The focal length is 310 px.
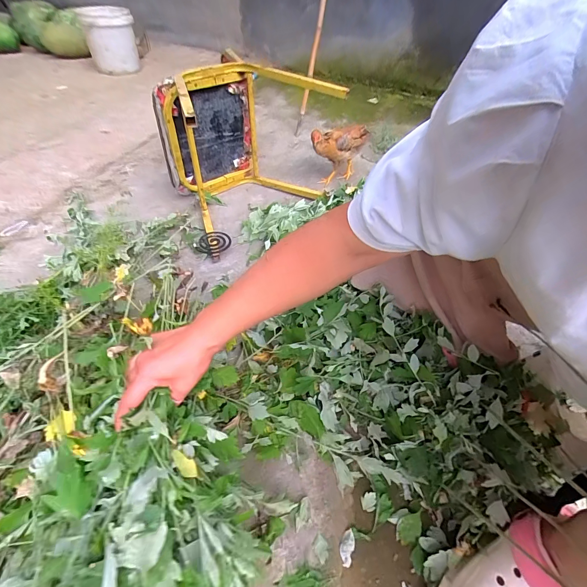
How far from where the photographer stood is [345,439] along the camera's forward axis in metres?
0.53

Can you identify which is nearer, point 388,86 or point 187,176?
point 187,176

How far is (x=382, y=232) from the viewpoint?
28.6cm

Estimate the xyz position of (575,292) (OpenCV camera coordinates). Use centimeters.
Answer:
(17.1, 0.0, 19.1)

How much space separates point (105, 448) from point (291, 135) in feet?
4.16

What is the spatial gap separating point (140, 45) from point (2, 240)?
1.83 metres

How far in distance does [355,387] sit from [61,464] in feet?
1.46

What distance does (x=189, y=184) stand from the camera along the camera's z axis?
957 millimetres

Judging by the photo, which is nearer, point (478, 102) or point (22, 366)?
point (478, 102)

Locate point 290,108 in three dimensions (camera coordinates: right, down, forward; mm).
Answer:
(-16, -895, 1522)

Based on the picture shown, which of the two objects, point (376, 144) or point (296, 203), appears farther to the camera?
point (376, 144)

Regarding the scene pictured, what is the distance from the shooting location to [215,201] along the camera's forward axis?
992mm

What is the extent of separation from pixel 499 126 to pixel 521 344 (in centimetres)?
69.0

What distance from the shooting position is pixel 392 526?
47.3cm

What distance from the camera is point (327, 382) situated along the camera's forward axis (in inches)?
22.98

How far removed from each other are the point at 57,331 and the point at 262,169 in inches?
32.39

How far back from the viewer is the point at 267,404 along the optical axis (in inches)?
22.13

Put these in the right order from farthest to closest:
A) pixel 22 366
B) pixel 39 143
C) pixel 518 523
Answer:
pixel 39 143, pixel 22 366, pixel 518 523

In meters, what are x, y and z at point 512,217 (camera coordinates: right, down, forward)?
(0.152, -0.053, 0.218)

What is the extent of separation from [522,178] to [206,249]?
2.392 ft

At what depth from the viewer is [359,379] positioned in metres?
0.58

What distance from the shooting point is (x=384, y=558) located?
0.45 m

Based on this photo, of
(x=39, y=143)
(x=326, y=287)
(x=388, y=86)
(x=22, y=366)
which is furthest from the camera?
(x=388, y=86)
